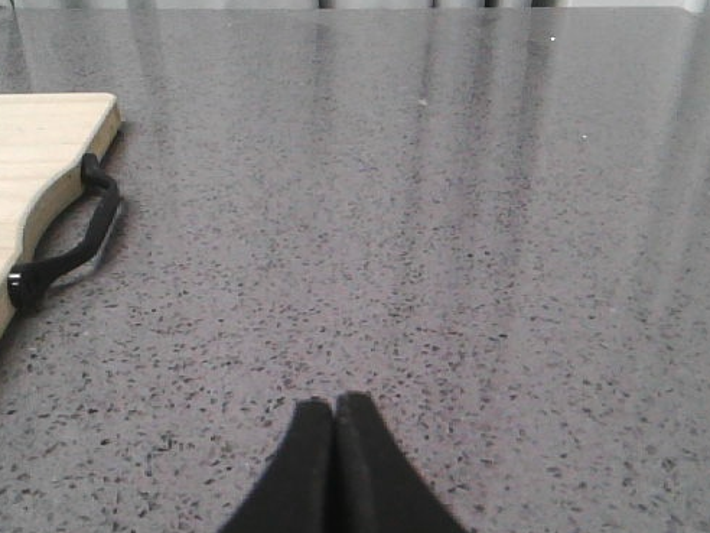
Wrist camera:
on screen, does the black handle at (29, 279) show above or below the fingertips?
above
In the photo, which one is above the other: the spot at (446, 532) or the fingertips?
the fingertips
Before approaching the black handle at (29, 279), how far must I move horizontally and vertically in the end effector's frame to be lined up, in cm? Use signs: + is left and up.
[10.8, -2.4]
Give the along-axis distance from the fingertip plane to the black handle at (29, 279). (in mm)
132
